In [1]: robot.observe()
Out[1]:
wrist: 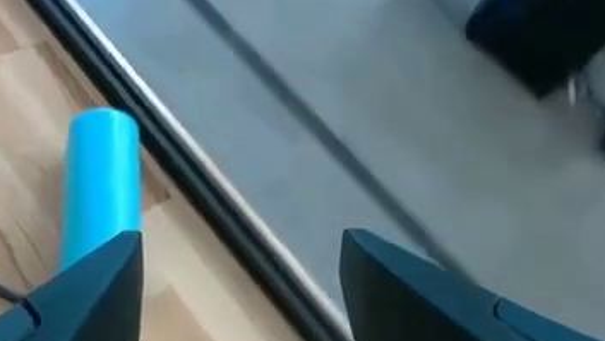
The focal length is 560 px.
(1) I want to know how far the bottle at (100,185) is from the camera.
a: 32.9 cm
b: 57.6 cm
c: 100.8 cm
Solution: a
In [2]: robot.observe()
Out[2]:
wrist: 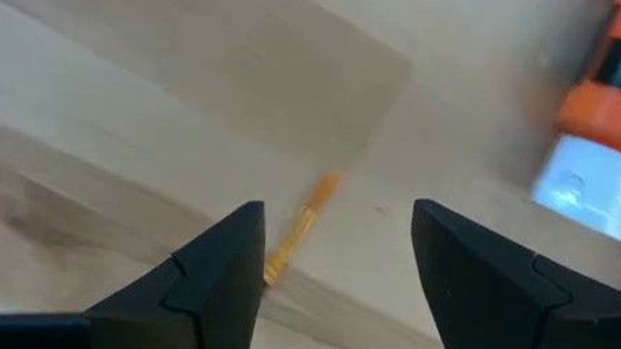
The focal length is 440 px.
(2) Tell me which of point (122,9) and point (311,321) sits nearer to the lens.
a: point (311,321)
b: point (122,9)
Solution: b
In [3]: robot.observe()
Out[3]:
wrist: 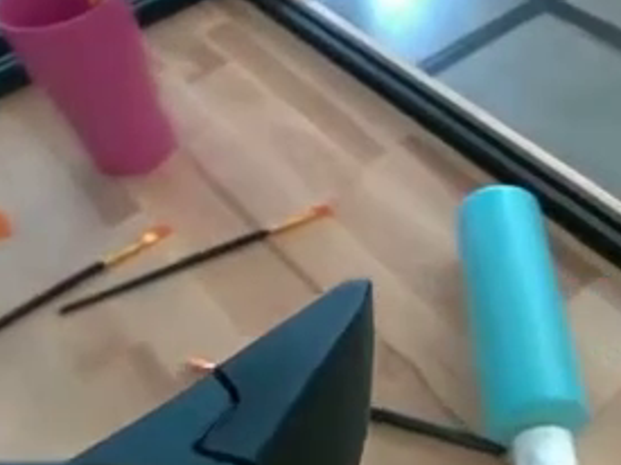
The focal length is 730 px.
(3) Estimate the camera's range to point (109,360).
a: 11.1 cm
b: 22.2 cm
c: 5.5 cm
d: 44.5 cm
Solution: d
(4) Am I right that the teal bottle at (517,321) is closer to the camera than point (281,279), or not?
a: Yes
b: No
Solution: a
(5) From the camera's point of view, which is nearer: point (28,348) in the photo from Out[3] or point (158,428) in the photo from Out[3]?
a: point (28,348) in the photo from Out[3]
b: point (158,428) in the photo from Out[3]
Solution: b
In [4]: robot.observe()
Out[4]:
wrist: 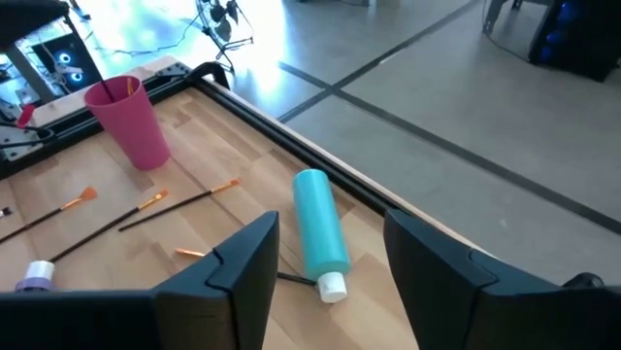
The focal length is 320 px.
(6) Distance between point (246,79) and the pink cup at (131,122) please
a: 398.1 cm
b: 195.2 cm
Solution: b
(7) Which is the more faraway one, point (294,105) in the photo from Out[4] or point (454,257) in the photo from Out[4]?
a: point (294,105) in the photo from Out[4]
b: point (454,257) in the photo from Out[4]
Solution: a
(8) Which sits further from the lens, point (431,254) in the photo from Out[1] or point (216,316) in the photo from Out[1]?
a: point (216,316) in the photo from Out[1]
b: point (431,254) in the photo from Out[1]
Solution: b
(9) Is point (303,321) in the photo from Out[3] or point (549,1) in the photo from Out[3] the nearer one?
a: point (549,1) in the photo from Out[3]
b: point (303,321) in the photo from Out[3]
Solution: b
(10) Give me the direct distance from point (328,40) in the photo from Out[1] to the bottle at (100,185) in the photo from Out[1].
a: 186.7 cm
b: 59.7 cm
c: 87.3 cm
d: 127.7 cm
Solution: a
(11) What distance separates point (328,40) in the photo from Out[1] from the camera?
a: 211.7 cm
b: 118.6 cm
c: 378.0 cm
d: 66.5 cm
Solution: a
